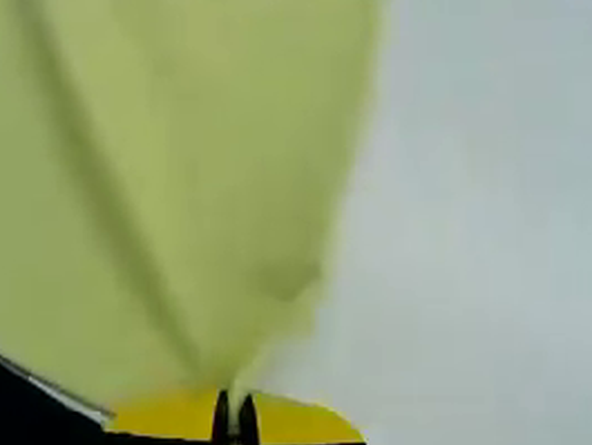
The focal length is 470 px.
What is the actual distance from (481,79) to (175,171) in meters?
0.113

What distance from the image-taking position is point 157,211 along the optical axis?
0.404 feet

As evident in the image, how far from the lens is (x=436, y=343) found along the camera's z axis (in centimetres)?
13.0

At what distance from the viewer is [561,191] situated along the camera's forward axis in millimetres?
149

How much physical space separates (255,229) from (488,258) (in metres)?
0.072

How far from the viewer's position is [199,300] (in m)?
0.120

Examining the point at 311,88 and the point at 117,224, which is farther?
the point at 311,88

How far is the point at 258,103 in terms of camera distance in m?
0.138

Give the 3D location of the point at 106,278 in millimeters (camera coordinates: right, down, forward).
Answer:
(-50, 16, 120)

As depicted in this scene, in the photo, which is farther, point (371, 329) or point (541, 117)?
point (541, 117)

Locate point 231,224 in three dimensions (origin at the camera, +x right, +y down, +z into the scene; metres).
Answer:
(-0.017, 0.001, 0.127)

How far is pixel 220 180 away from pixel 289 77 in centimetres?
4.0

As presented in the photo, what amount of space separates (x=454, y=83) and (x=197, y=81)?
0.292 feet

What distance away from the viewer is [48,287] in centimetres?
11.8

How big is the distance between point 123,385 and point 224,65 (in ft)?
0.325

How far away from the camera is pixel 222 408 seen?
98 millimetres

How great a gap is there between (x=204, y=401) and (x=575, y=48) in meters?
0.195

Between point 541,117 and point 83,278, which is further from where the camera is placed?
point 541,117

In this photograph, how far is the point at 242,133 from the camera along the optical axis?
13.5cm

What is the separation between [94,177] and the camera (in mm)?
124

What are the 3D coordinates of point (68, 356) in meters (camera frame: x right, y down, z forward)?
(-0.059, 0.038, 0.113)
